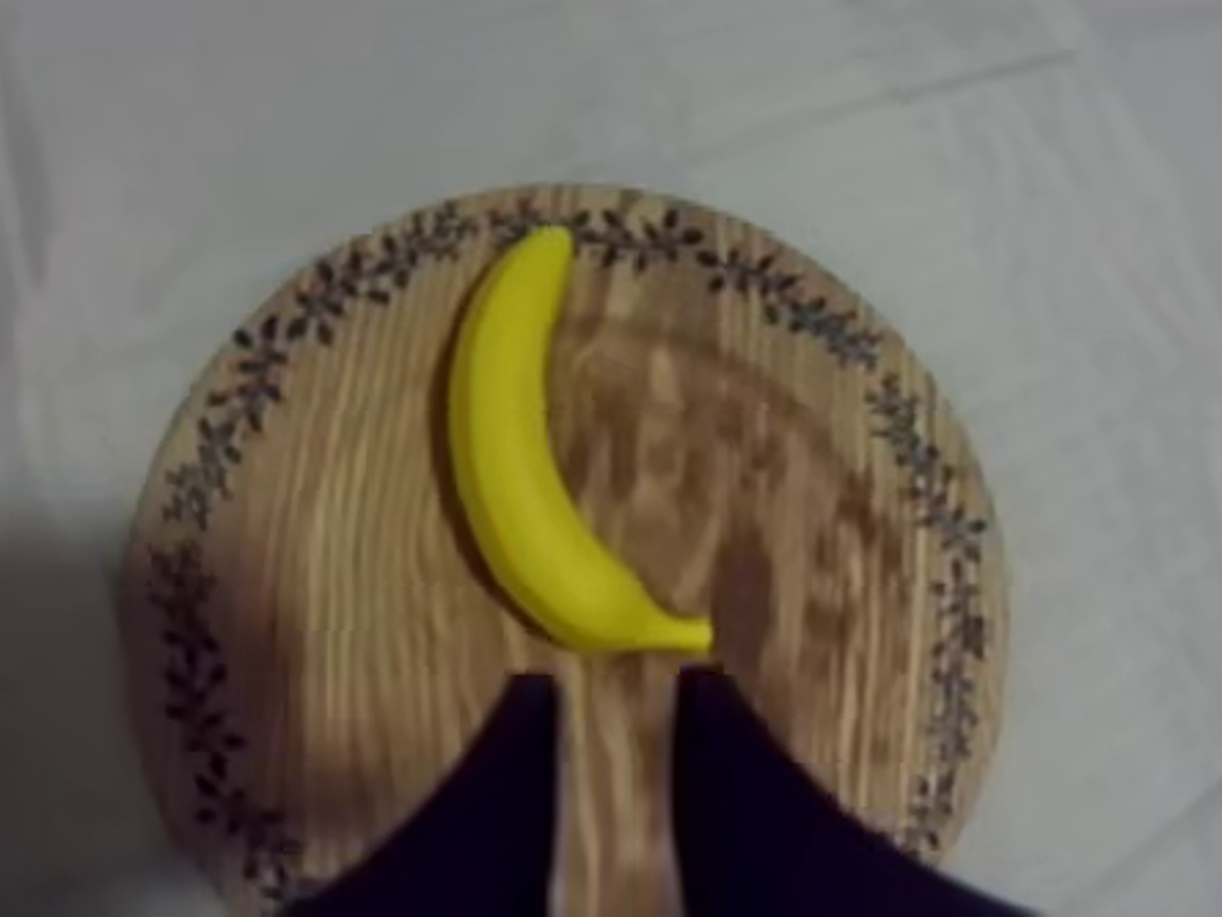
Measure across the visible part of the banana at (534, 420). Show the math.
Real span ≈ 13.7 cm
Edge pixels: (484, 280), (616, 648)
Span in the image = sqrt((616 - 484)^2 + (648 - 280)^2) = 391 px
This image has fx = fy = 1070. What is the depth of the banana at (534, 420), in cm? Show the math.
Distance from the camera = focal length * real span / span in the image = 1070 * 13.7 / 391 = 37.5 cm
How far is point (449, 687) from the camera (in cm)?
36.2
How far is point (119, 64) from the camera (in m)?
0.395
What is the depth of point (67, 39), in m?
0.392
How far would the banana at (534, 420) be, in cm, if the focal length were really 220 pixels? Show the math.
Distance from the camera = focal length * real span / span in the image = 220 * 13.7 / 391 = 7.7 cm
